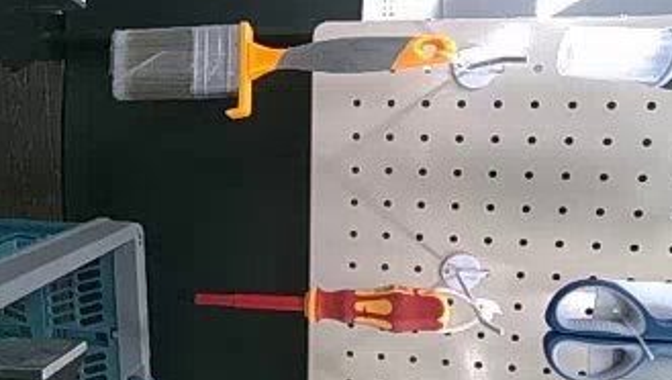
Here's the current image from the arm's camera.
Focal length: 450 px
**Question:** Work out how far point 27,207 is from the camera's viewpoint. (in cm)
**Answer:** 38.9 centimeters.

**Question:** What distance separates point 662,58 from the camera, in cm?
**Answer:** 26.5 centimeters.

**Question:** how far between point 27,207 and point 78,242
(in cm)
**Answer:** 19.0 centimeters.

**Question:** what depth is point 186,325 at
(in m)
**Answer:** 0.451 meters.

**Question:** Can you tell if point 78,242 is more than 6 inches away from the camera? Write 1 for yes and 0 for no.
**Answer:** 1

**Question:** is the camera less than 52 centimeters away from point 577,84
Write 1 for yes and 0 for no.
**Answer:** 1

